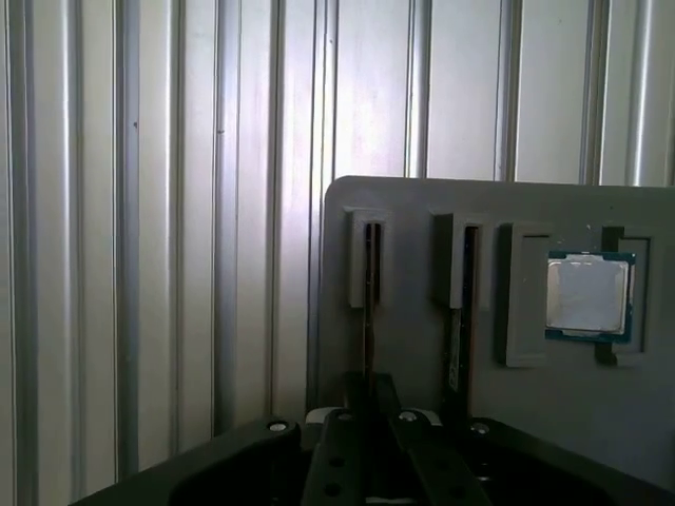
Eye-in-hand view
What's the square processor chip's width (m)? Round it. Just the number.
0.03

